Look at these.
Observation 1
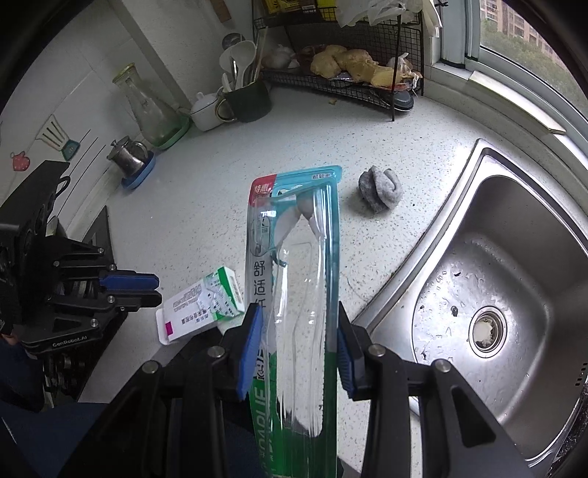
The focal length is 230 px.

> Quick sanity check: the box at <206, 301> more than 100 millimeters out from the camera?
Yes
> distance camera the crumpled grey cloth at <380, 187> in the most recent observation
Approximately 231 millimeters
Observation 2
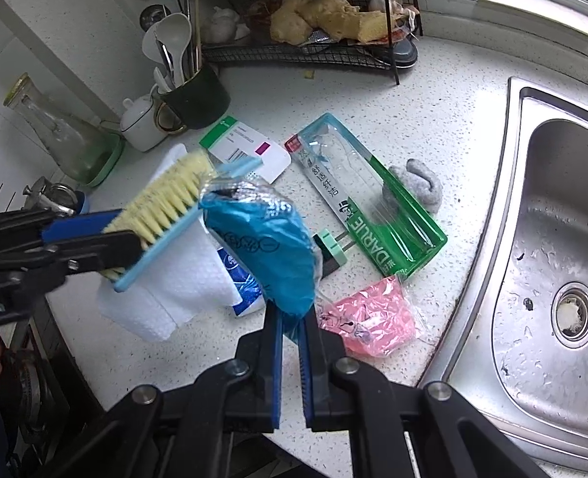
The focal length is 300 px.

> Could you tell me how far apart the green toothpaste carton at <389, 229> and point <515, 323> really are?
Approximately 145 millimeters
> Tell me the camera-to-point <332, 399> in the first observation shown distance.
Approximately 90 millimeters
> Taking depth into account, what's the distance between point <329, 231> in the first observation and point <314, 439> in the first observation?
Approximately 113 millimeters
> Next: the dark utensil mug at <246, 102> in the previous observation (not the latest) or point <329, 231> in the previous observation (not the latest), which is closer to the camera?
Point <329, 231> in the previous observation (not the latest)
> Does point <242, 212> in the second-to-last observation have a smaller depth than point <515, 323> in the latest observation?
No
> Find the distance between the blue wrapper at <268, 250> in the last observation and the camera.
Approximately 90 millimeters
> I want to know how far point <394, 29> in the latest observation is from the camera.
Approximately 293 millimeters
